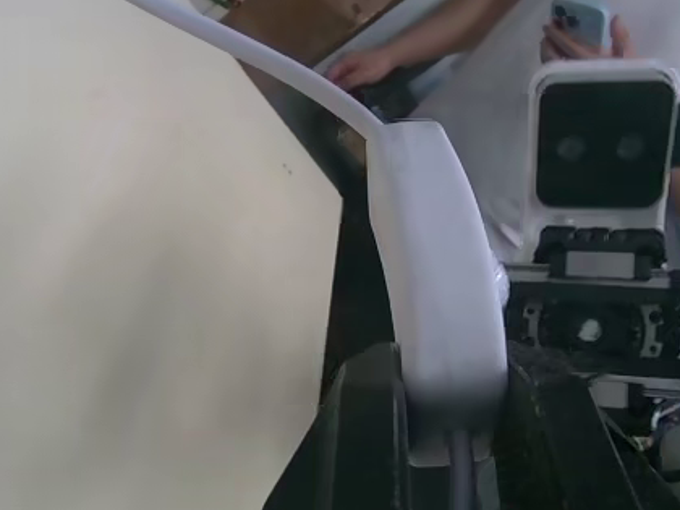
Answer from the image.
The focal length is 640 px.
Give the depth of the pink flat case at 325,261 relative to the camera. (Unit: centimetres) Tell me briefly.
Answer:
This image doesn't seem to have a pink flat case in it.
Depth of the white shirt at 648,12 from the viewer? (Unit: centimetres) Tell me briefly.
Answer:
About 87.3cm.
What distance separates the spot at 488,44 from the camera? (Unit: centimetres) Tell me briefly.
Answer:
Around 95.8cm.
